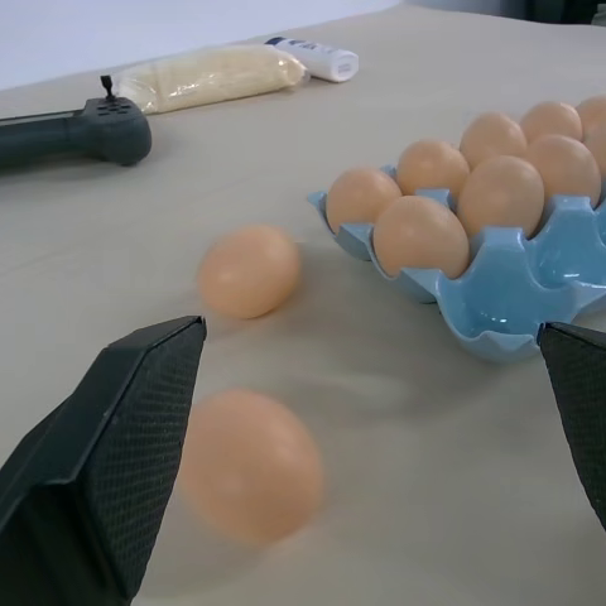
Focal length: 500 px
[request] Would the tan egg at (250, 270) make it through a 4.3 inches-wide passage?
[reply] Yep
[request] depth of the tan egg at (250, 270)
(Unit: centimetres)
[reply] 21.3 centimetres
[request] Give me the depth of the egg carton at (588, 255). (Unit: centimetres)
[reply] 22.3 centimetres
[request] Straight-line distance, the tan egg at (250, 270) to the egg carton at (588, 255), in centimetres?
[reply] 15.1 centimetres
